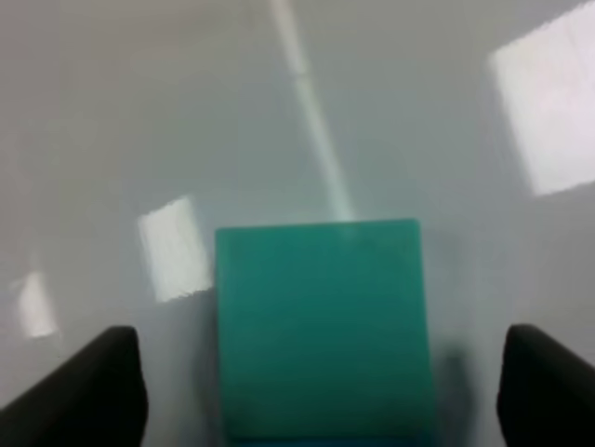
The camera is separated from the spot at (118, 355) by 107 millimetres.
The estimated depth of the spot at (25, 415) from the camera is 85 millimetres.
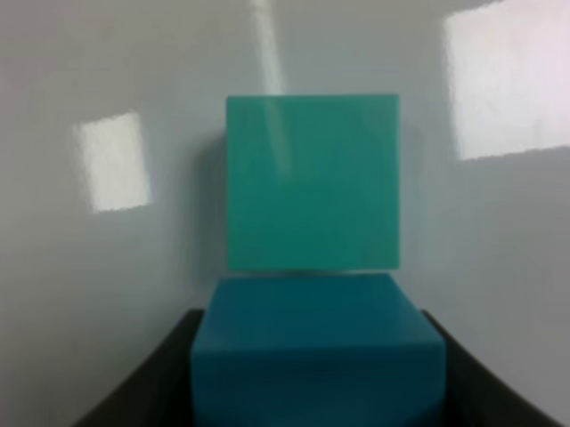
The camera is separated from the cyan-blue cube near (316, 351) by 110 millimetres.
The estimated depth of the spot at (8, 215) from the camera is 189 millimetres.
